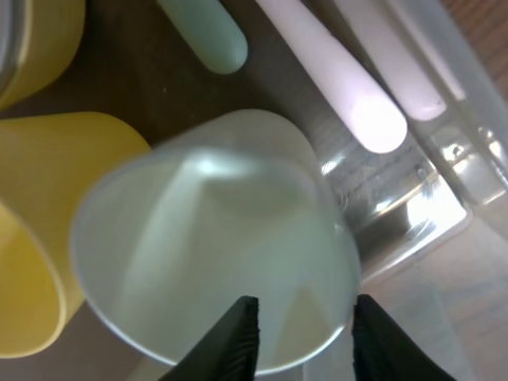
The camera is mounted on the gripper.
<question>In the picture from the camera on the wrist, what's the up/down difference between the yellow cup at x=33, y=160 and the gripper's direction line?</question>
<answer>Up: 3.5 centimeters</answer>
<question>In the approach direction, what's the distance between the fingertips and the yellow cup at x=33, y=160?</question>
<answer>Approximately 2.5 centimeters</answer>
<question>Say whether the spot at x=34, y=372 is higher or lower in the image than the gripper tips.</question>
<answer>Lower</answer>
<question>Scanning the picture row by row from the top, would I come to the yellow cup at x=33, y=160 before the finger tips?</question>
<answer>Yes</answer>
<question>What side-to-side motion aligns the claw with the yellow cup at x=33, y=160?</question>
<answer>Left: 7.9 centimeters</answer>
